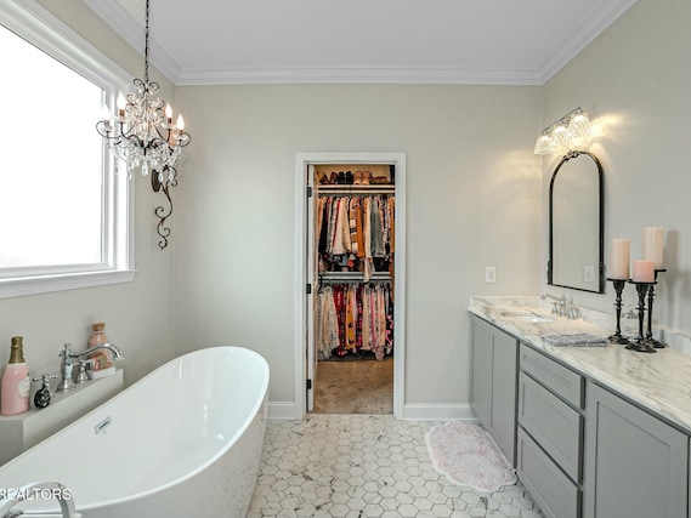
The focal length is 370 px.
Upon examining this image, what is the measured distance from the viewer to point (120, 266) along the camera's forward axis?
2.29 meters

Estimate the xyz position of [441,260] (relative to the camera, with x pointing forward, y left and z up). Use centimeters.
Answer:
(282, -73, -1)

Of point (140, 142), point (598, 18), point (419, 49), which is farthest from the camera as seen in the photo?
point (419, 49)

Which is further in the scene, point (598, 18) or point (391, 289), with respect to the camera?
point (391, 289)

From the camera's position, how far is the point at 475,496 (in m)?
2.00

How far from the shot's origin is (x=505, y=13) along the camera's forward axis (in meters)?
2.11

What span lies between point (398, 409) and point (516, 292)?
126cm

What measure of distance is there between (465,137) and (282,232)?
1.55m

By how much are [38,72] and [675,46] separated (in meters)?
2.92

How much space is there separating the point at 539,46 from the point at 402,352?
90.2 inches

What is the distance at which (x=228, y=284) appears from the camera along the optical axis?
2.86 meters

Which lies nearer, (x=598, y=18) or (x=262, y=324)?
(x=598, y=18)

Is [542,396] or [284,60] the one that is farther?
[284,60]

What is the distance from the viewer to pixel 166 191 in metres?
2.66

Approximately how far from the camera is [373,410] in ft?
9.90

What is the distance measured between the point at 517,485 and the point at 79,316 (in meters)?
2.51

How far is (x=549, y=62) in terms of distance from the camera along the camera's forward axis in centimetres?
259

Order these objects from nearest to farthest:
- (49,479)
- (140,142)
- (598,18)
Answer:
(49,479), (140,142), (598,18)

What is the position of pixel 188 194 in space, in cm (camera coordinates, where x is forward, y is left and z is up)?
(284, 118, 49)

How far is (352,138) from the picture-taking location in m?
2.82

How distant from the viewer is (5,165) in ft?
5.27

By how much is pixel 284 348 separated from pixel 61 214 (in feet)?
5.39

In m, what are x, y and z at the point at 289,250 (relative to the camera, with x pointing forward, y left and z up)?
(2.84, 0.42, 0.06)
